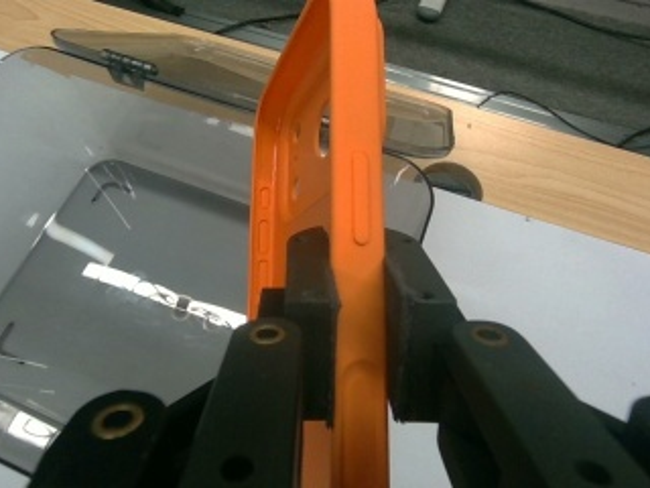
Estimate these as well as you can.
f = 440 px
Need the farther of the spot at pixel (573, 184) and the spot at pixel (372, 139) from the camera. the spot at pixel (573, 184)
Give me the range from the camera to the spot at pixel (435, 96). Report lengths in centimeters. approximately 37.0 centimeters
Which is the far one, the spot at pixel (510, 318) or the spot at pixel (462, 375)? the spot at pixel (510, 318)
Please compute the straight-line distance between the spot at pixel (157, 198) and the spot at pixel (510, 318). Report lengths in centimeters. approximately 24.1 centimeters
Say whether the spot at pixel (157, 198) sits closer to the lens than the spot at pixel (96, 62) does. no
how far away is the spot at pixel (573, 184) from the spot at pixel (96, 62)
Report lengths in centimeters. approximately 33.0 centimeters
